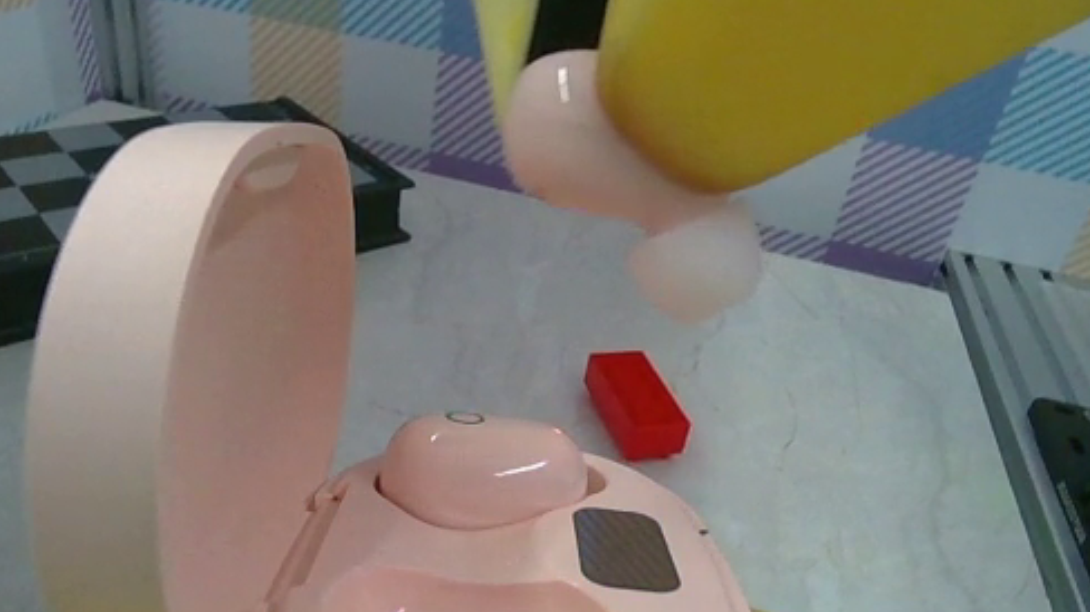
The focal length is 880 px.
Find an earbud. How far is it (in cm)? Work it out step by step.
Location: (463, 472)
Endpoints: (380, 471), (586, 471)
Apparent size = 586 - 380 = 206 px
Physical size ≈ 2.1 cm
Depth = focal length × physical size / apparent size = 880 × 2.1 / 206 = 9.0 cm
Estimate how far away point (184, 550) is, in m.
0.07
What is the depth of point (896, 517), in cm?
42.6
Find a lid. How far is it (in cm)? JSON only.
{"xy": [175, 309], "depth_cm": 5.9}
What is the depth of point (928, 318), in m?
0.60
